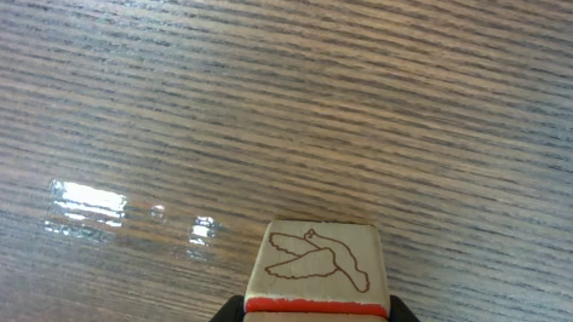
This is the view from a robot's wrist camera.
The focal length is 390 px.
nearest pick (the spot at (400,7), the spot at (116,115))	the spot at (400,7)
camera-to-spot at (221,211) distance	109 mm
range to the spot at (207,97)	98 mm
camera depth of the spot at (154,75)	98 mm
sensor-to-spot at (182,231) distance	113 mm
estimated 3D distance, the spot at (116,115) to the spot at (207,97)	25 mm
